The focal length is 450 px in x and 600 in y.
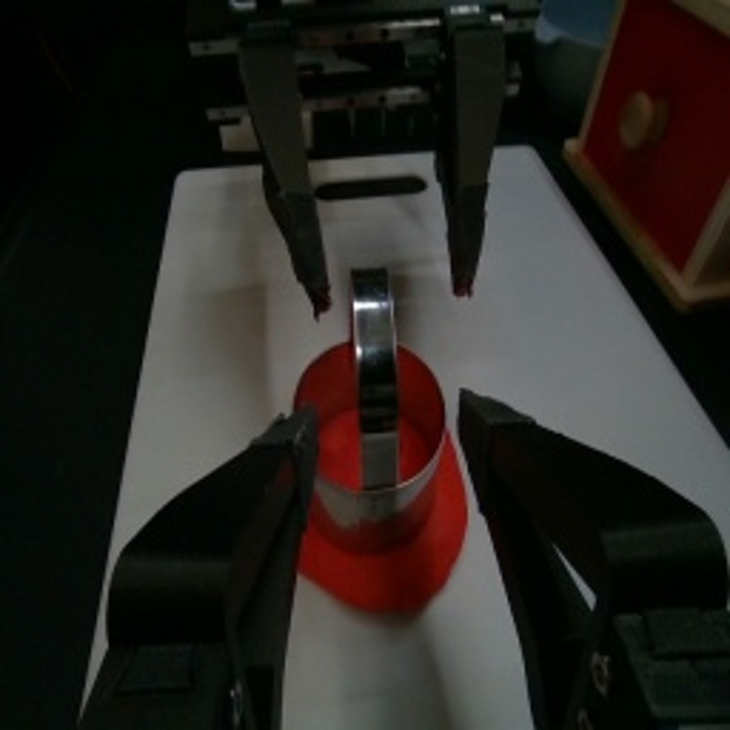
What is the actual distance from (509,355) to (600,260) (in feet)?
0.326

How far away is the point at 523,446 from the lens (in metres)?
0.102

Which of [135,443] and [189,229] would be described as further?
[189,229]

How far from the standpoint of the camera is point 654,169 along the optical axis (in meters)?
0.273

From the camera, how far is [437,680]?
157 millimetres

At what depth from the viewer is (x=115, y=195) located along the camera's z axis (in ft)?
1.057

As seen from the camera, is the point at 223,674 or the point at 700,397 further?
the point at 700,397

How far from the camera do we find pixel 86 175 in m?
0.337

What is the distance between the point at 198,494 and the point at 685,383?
0.250m

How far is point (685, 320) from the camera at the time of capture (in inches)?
10.23

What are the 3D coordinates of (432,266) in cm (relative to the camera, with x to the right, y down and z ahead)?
(4.4, -4.7, 28.3)

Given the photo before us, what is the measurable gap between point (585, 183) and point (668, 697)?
1.066ft

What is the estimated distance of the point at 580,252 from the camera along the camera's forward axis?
0.963 ft

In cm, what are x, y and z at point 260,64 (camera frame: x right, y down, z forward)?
(-3.6, -8.0, 15.8)

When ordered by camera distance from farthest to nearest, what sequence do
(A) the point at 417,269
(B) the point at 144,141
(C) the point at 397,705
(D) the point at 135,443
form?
(B) the point at 144,141, (A) the point at 417,269, (D) the point at 135,443, (C) the point at 397,705

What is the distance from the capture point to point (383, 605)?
0.543 feet

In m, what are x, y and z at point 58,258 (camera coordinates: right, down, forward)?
(-0.194, -0.051, 0.282)

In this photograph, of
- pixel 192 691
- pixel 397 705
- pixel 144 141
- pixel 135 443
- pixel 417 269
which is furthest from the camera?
pixel 144 141

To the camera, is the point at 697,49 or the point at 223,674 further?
the point at 697,49

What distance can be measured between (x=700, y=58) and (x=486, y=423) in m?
0.233

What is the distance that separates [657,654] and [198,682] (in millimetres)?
69

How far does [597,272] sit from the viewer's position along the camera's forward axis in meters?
0.283

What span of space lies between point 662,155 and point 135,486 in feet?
1.048
